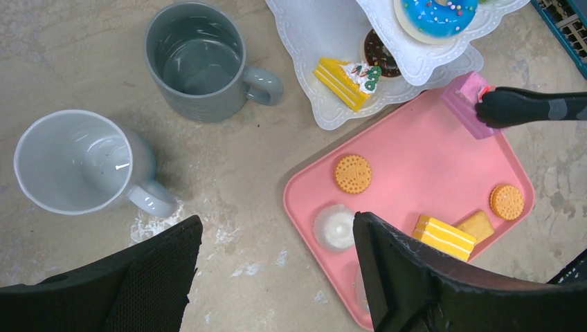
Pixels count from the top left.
**Of the white mug at (86, 165) or the grey mug at (206, 81), which one would someone be wrong to call the one on the right in this photo?**
the white mug

**If I tell the robot to shift its gripper leftward in the camera frame, will that help it reach the grey mug at (206, 81)?**
yes

**Which way, right or left, would the chocolate donut at (378, 55) travel in the picture if someone kicked it straight at the white mug at (86, 165)?**
left

**Which is nearer to bumping into the bottom border of the picture: the grey mug at (206, 81) or the blue donut at (441, 21)?**
the grey mug

**Suppose someone stood far beyond both objects, looking straight back toward the camera. Which would be nearer to them, the chocolate donut at (378, 55) or the blue donut at (441, 21)?**
the chocolate donut

**If a photographer sorted just the grey mug at (206, 81) and the blue donut at (441, 21) into near and far layers, would the grey mug at (206, 81) go in the background or the foreground?**
the background

